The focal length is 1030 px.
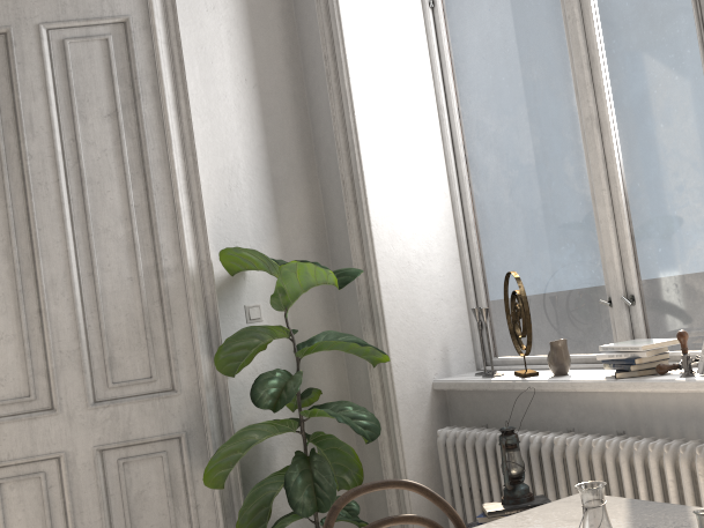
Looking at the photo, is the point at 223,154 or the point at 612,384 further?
the point at 223,154

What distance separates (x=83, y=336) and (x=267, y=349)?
781 mm

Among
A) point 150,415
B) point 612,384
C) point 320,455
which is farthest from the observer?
point 150,415

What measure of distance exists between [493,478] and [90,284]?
182 centimetres

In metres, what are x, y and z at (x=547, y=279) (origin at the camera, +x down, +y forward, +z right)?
(0.06, 4.27, 0.81)

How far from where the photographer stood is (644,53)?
12.2 ft

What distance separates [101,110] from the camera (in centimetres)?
432

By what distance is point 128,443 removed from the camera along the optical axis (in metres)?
4.25

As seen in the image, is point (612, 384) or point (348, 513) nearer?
point (612, 384)

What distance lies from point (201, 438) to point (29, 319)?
863mm

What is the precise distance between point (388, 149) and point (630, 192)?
44.3 inches

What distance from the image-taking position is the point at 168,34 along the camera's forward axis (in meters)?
4.37

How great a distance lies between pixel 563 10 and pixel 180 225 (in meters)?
1.79

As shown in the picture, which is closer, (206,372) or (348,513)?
(348,513)

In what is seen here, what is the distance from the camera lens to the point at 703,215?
3.59 metres

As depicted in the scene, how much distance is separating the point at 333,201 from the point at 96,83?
3.78ft

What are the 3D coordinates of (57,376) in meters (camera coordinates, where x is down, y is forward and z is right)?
(0.46, 4.22, -1.21)

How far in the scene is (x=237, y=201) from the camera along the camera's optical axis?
4.48 metres

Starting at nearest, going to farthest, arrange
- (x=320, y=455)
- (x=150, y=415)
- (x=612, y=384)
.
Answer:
(x=612, y=384) < (x=320, y=455) < (x=150, y=415)

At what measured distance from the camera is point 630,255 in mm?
3860

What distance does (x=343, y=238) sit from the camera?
4.60m

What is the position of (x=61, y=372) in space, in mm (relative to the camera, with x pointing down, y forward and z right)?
(444, 4227, -1190)

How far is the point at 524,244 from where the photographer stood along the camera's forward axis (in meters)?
4.36
